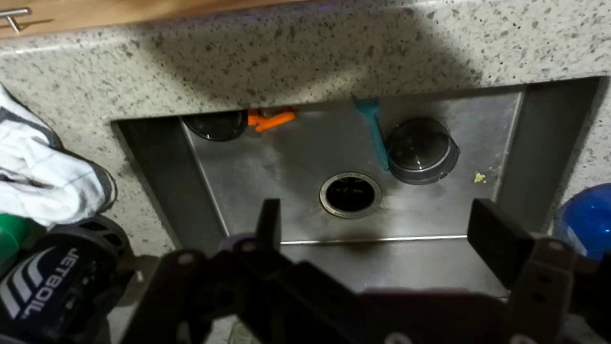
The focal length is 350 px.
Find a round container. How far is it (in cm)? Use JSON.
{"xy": [420, 150], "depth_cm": 55.6}
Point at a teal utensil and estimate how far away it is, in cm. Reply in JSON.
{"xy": [375, 134], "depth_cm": 55.8}
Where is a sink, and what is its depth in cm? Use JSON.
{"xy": [267, 172], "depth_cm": 62.7}
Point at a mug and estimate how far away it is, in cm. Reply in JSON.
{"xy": [52, 282], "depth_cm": 39.6}
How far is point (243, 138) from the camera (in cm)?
58.3
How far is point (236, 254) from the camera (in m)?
0.11
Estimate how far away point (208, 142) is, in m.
0.59
